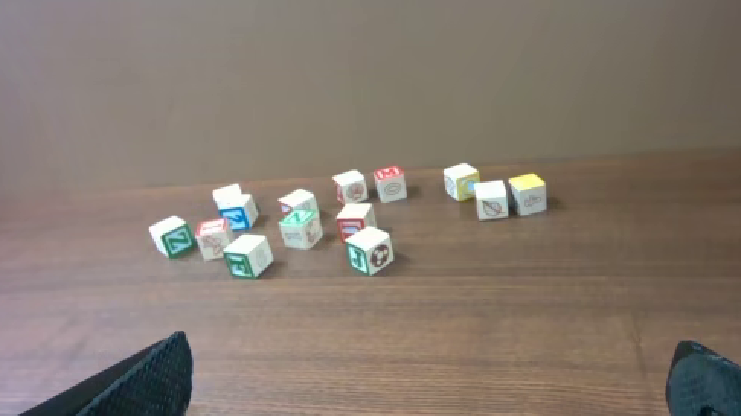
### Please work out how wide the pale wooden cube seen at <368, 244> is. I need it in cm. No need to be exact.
roughly 4 cm

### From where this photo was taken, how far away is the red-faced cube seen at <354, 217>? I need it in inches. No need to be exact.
roughly 19 in

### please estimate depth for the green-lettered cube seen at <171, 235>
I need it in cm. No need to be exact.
roughly 52 cm

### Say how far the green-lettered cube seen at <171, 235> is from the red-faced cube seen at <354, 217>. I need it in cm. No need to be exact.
roughly 20 cm

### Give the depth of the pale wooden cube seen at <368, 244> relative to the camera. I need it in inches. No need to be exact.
roughly 17 in

